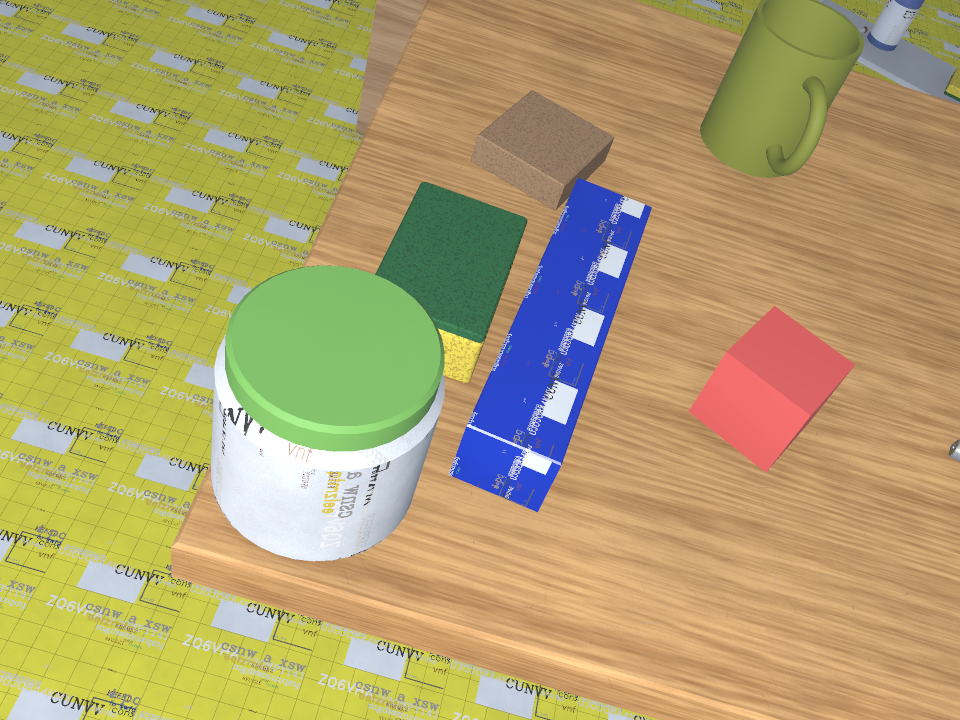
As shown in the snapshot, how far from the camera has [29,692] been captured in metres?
1.244

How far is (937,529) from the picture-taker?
0.512 metres

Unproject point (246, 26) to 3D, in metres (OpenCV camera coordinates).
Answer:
(-0.502, -0.717, 2.194)

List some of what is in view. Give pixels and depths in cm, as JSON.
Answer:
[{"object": "sponge", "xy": [454, 267], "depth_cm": 50.0}]

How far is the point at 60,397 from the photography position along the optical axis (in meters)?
1.515

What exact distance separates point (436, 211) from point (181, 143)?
1532 millimetres

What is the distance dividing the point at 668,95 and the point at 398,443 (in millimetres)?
424

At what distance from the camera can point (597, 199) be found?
0.553 meters

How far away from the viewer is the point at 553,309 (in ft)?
1.616

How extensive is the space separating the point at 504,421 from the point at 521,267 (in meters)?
0.146

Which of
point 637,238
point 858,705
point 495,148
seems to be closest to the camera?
point 858,705

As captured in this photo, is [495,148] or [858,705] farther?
[495,148]

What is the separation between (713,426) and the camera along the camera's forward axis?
51.8 cm

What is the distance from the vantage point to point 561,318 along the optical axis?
490 mm

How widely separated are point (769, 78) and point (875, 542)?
28.7cm

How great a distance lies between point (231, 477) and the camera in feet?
1.303

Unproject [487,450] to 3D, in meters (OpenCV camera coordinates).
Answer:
(0.003, 0.039, 0.445)

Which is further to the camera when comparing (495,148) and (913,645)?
(495,148)
